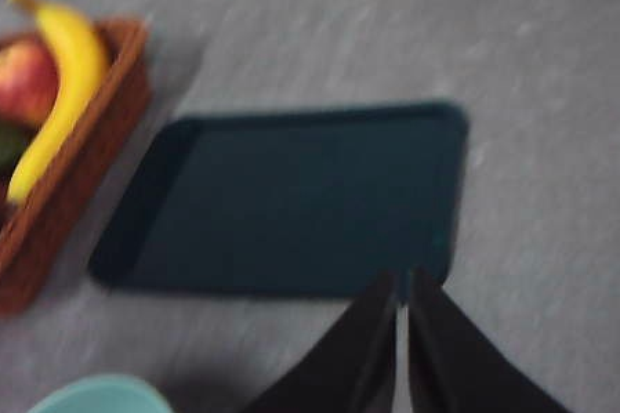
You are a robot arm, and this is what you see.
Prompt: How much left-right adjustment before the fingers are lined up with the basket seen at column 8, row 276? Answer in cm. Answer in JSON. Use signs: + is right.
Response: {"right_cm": -26.4}

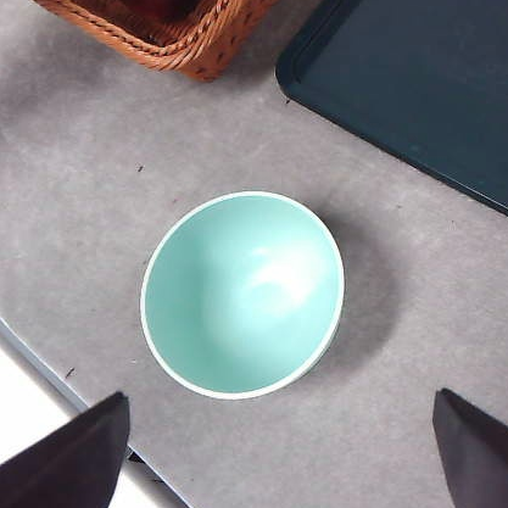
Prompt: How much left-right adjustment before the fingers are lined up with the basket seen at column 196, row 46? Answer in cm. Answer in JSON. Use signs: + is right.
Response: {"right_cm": -5.5}

